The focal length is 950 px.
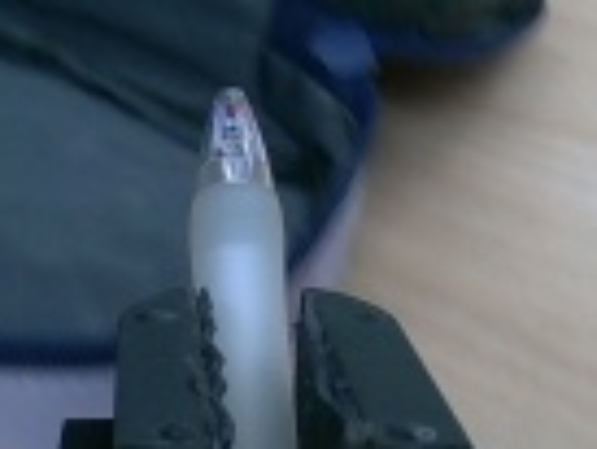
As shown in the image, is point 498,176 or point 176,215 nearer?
point 176,215

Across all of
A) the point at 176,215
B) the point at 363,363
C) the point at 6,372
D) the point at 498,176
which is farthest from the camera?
the point at 498,176

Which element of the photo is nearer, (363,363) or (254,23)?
(363,363)

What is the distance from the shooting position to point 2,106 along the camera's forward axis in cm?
22.8

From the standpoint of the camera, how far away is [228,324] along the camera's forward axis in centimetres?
10.0

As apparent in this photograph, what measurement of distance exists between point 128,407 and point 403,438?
23 millimetres

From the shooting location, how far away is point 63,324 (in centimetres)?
18.5

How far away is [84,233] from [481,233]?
8.8cm

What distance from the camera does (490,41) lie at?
0.720 feet

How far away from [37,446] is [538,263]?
0.372 feet

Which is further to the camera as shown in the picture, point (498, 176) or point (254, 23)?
point (498, 176)

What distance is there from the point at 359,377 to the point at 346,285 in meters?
0.123

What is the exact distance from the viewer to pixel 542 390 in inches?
7.60

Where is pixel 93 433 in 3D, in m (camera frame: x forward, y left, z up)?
(0.085, 0.019, -0.019)

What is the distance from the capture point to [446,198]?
0.737 feet

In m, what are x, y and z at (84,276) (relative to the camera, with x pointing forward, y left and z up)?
(0.195, 0.045, -0.011)

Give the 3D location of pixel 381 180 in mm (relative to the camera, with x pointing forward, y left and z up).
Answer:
(227, -18, 10)

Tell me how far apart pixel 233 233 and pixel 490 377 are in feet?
0.329

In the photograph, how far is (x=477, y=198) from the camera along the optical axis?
22.5 cm

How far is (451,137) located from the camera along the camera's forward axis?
0.777ft

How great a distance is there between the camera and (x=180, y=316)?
96 millimetres

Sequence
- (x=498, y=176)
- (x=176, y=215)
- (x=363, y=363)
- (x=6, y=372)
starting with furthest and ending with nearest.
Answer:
(x=498, y=176) > (x=176, y=215) > (x=6, y=372) > (x=363, y=363)
